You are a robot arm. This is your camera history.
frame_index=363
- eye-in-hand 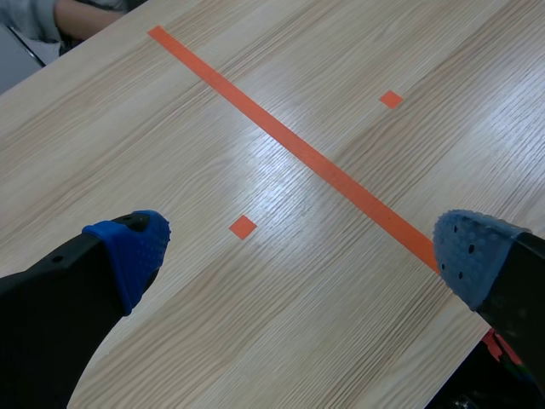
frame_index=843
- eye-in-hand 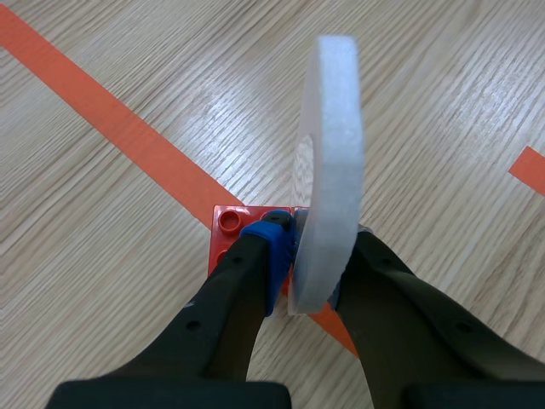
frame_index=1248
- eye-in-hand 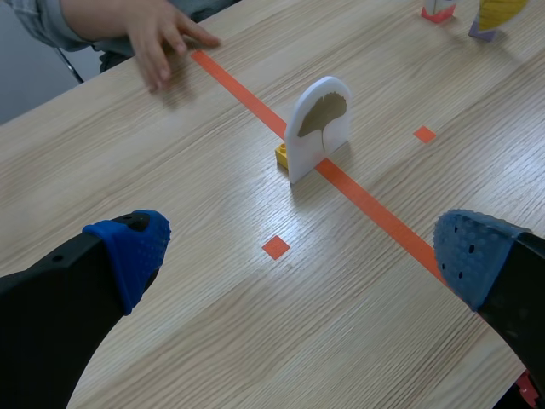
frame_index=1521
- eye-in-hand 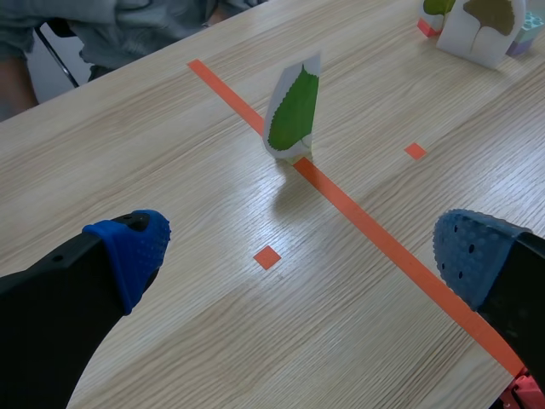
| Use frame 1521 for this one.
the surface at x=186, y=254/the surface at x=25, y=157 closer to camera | the surface at x=186, y=254 |
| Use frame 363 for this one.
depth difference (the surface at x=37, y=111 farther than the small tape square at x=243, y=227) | 3.9 inches |
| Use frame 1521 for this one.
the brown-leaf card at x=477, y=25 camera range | 16.4 inches |
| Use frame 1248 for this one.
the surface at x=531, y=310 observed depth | 3.0 inches |
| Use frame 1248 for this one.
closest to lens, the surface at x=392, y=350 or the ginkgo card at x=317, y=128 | the surface at x=392, y=350 |
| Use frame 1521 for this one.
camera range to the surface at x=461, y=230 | 3.7 inches |
